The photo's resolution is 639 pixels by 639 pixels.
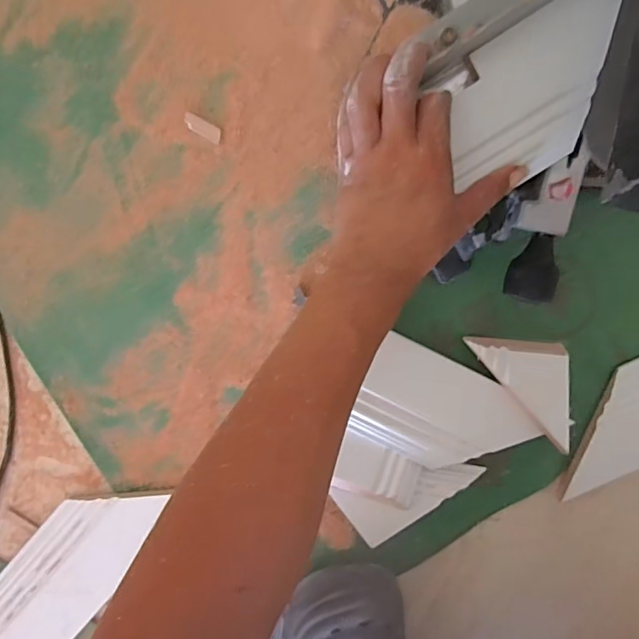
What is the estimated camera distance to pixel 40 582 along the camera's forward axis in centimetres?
51.3

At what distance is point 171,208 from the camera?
47.6 cm

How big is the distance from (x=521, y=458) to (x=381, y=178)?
1.042ft

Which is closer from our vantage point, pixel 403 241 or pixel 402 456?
pixel 403 241

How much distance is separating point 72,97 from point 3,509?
404 mm

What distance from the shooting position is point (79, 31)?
454 millimetres

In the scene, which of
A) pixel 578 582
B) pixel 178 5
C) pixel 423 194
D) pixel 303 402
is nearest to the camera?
pixel 303 402

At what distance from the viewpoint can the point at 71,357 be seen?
494 mm

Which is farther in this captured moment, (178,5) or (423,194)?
(178,5)

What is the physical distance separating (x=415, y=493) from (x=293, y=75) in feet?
1.318

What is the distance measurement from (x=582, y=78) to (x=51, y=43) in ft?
1.453

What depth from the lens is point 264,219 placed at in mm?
467

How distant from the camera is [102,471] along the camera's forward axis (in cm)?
50.8

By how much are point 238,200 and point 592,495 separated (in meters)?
0.438

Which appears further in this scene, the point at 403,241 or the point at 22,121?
the point at 22,121

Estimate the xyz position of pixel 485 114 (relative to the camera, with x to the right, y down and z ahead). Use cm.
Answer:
(12.0, -14.8, 36.2)

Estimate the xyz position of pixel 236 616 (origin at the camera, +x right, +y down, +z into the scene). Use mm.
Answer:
(-39, 141, 245)

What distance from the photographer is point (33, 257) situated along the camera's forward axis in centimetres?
48.3

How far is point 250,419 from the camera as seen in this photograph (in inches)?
11.35

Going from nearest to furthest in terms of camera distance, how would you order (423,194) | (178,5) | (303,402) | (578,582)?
1. (303,402)
2. (423,194)
3. (178,5)
4. (578,582)

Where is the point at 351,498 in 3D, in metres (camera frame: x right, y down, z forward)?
(0.031, 0.169, 0.483)

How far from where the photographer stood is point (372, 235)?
0.340 meters

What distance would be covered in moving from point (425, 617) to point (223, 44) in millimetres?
576
